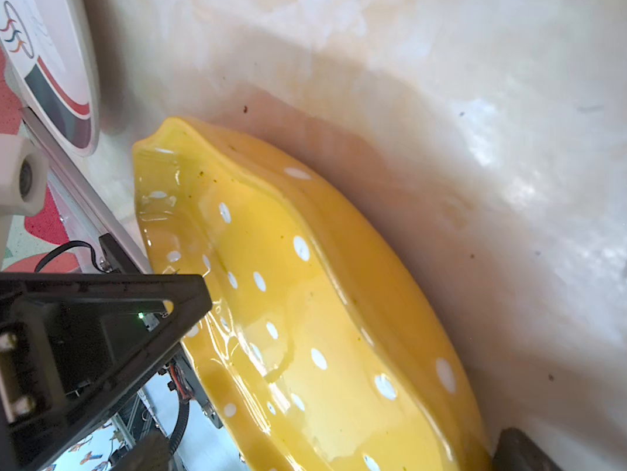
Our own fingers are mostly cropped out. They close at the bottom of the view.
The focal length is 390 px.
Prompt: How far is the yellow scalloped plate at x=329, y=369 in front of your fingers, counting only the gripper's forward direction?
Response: Roughly 1.8 in.

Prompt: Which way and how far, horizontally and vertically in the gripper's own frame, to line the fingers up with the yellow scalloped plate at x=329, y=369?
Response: Right 0.1 in, then down 0.8 in.

